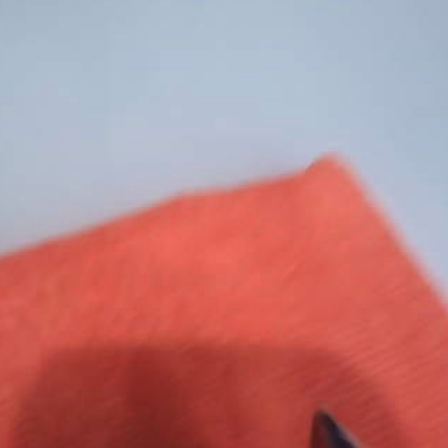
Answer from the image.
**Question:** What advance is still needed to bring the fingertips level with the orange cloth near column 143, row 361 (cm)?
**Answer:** 3.9 cm from the fingertips.

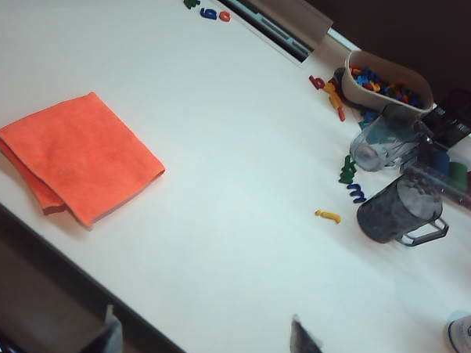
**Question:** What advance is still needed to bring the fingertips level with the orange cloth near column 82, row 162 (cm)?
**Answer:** 33.5 cm from the fingertips.

